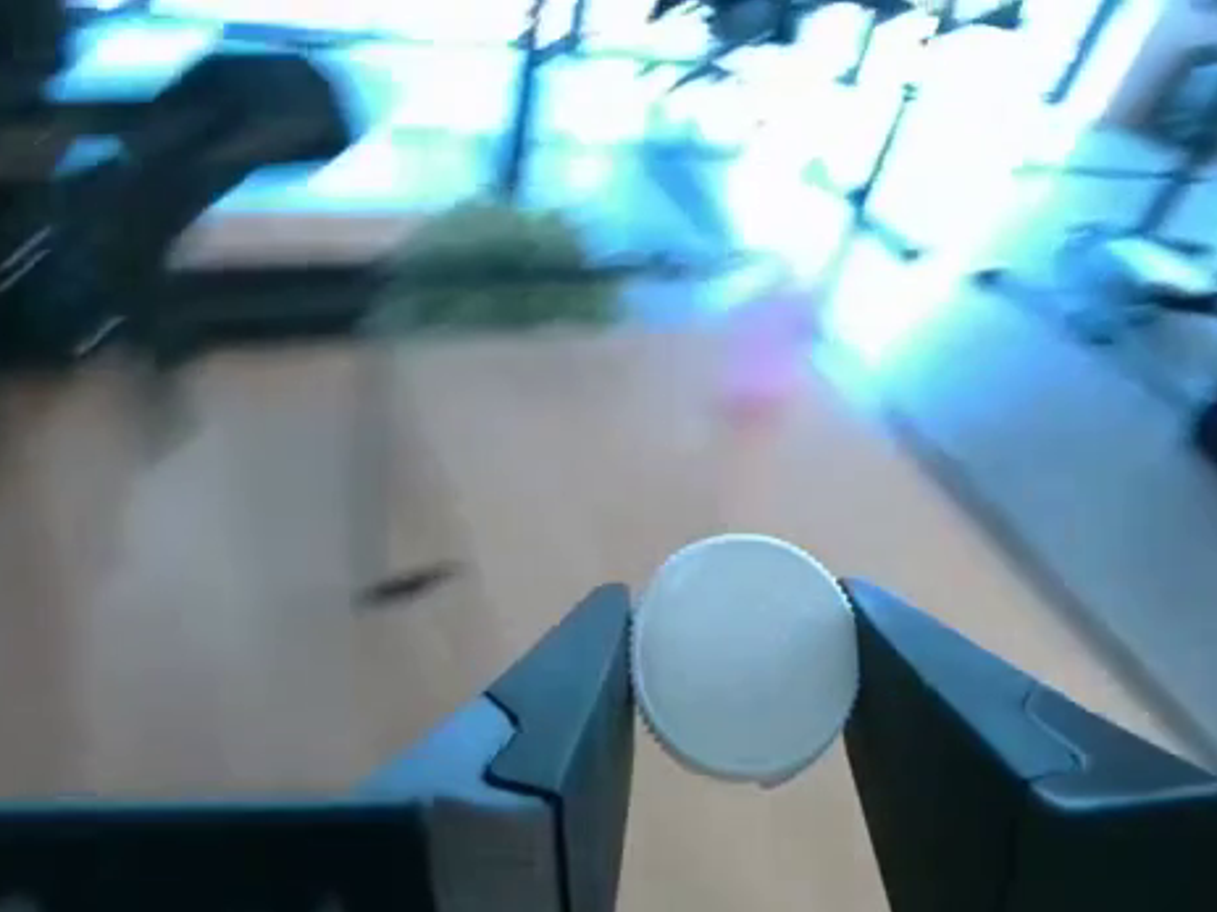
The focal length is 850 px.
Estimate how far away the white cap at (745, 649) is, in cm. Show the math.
Real size ≈ 2.6 cm
Endpoints: (745, 534), (745, 779)
Size in the image = 779 − 534 = 245 px
Distance = focal length × real size ÷ size in the image = 850 × 2.6 ÷ 245 = 9.0 cm
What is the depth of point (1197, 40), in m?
3.200
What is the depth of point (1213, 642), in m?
1.838
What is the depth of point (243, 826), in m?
0.034
